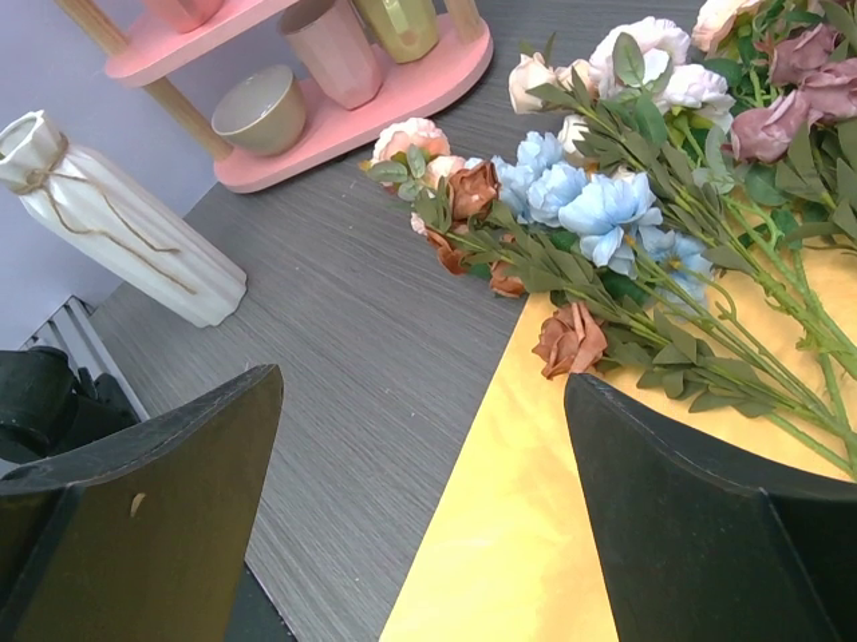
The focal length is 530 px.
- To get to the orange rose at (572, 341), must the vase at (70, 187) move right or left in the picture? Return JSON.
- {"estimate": "right"}
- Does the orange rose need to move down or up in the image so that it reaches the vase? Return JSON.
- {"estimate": "up"}
